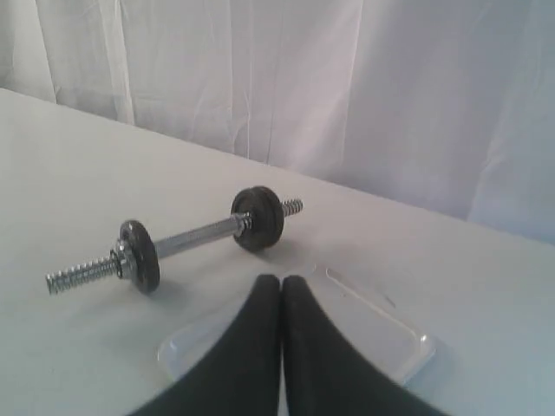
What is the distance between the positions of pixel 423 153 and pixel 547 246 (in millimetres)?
236

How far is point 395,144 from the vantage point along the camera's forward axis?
739 millimetres

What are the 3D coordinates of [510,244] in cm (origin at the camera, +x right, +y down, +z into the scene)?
(36.6, 8.6, 67.4)

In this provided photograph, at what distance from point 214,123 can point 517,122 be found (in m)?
0.555

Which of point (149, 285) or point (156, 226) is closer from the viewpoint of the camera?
point (149, 285)

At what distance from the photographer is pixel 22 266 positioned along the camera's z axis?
554mm

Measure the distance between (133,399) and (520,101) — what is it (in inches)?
24.81

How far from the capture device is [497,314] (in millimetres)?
541

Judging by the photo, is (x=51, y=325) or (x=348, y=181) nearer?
(x=51, y=325)

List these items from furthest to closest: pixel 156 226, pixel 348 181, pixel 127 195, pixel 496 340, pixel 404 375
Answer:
pixel 348 181 → pixel 127 195 → pixel 156 226 → pixel 496 340 → pixel 404 375

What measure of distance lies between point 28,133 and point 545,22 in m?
0.943

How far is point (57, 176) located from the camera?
75.6cm

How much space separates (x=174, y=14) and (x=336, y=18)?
1.076 ft

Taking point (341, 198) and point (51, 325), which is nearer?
point (51, 325)

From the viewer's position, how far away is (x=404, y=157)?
742 millimetres

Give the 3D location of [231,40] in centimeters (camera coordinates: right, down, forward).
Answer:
(-8.2, -27.9, 79.9)

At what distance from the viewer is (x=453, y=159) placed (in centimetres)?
70.7

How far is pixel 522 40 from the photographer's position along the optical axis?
59.8cm

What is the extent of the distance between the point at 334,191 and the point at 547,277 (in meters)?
0.347

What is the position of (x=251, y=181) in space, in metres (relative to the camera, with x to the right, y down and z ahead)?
(-0.046, -0.016, 0.787)

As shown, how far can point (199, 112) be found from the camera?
2.973 feet

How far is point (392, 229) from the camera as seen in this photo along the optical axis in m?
0.689

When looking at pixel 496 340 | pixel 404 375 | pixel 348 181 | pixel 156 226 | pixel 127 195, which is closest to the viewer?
pixel 404 375
